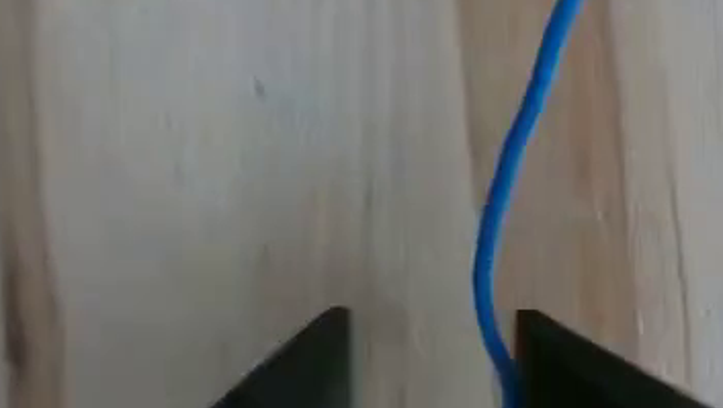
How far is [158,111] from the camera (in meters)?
0.121

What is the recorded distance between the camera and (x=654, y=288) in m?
0.125

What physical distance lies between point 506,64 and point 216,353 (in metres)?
0.076

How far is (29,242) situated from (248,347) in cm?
4.3

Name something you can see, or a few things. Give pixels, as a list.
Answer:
- thin blue wire (484,263)

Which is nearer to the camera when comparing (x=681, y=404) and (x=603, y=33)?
(x=681, y=404)

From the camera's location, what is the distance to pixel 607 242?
124 millimetres

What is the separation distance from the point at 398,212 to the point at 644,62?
2.18 inches

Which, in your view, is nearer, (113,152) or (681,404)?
(681,404)

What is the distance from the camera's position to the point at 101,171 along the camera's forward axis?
0.120 meters

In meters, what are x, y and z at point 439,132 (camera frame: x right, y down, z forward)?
(0.015, -0.013, 0.124)

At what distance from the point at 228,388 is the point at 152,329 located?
17 millimetres

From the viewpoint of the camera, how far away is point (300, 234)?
0.398 feet

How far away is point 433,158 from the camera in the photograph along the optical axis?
0.123 metres

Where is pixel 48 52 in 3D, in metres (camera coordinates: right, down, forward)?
(-0.056, -0.027, 0.120)

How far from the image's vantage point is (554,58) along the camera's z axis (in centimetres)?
12.5

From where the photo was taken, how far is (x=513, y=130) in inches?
4.89
